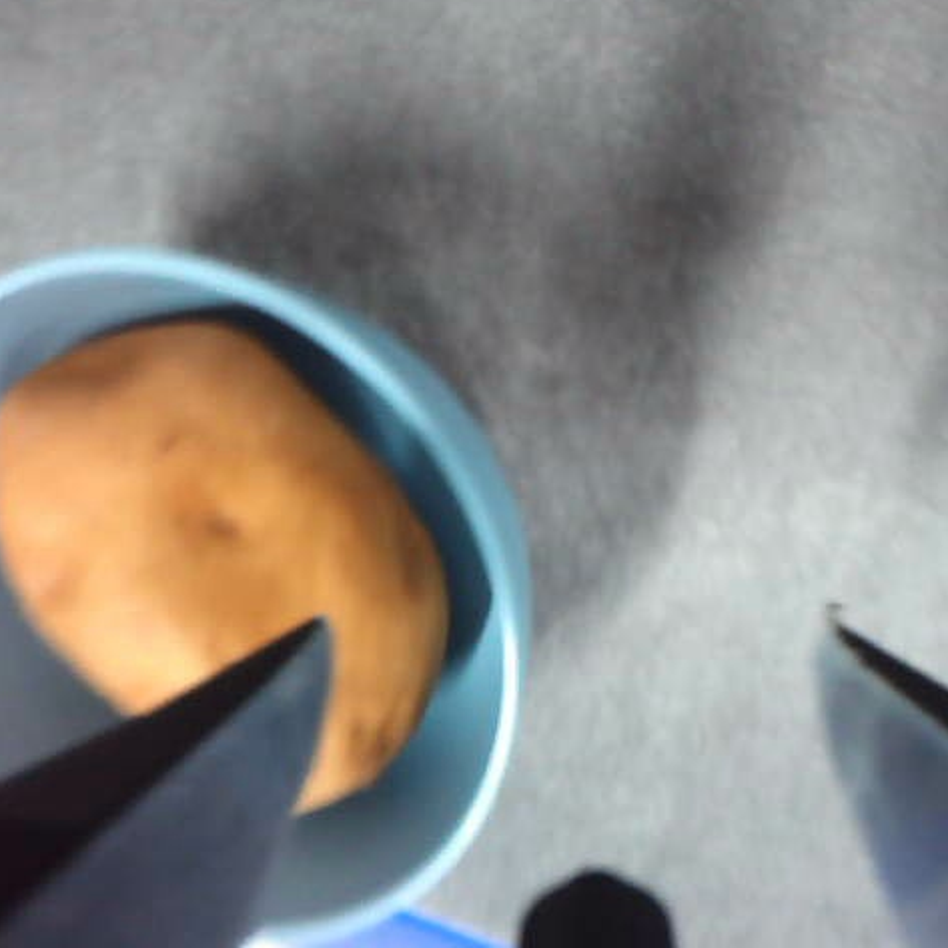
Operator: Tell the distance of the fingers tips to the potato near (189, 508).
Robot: Approximately 6.7 cm.
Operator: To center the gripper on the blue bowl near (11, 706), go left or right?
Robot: Left.
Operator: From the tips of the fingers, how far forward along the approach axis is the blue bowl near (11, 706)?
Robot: Approximately 3.2 cm.
